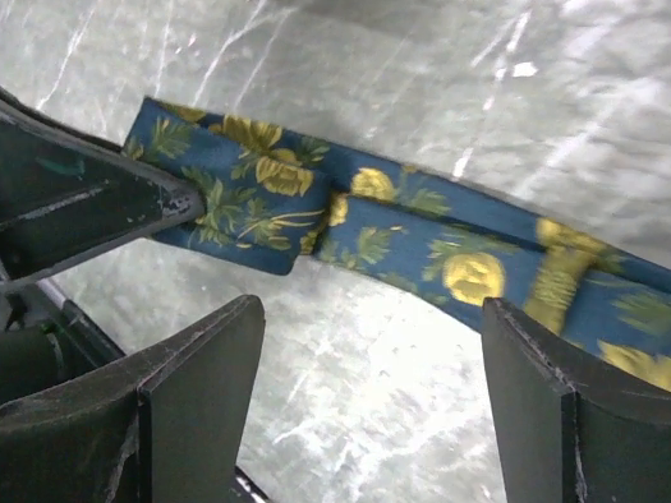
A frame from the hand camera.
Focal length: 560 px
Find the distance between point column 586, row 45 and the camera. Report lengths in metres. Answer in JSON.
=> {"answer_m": 0.196}
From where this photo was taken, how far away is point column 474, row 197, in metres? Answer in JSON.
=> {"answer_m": 0.222}
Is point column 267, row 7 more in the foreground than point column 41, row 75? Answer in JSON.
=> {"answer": true}
